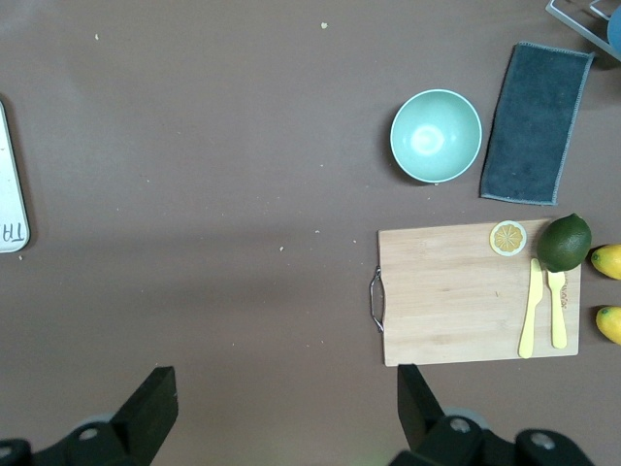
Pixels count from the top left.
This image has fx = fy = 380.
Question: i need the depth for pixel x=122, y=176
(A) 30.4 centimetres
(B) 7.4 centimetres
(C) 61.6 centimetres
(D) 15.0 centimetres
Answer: C

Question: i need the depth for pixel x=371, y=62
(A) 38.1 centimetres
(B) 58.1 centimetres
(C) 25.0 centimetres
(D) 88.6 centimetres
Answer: B

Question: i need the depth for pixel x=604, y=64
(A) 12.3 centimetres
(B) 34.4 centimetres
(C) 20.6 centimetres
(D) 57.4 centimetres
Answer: D

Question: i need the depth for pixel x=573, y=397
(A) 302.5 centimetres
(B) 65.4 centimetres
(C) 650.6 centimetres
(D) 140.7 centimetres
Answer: B

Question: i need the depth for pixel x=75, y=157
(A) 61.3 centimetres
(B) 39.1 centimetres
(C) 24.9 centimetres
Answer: A

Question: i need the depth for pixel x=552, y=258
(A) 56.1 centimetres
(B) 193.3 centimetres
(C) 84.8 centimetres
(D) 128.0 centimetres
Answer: A

